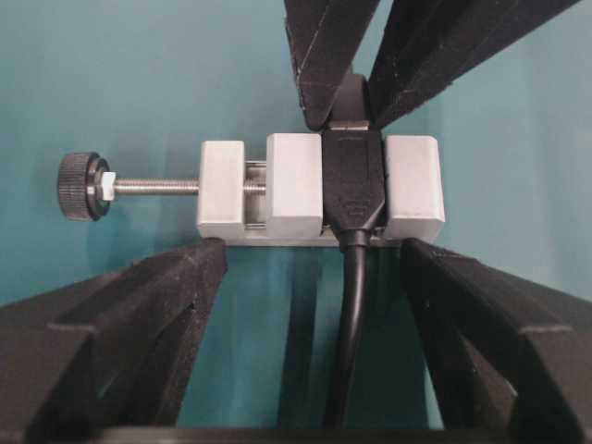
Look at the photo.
| sensor-to-point (215, 378) distance | 6 inches. |
| sensor-to-point (433, 171) distance | 6 inches. |
| sensor-to-point (338, 403) distance | 6 inches. |
| sensor-to-point (244, 339) distance | 6 inches. |
| sensor-to-point (513, 263) distance | 7 inches. |
| sensor-to-point (495, 324) distance | 4 inches. |
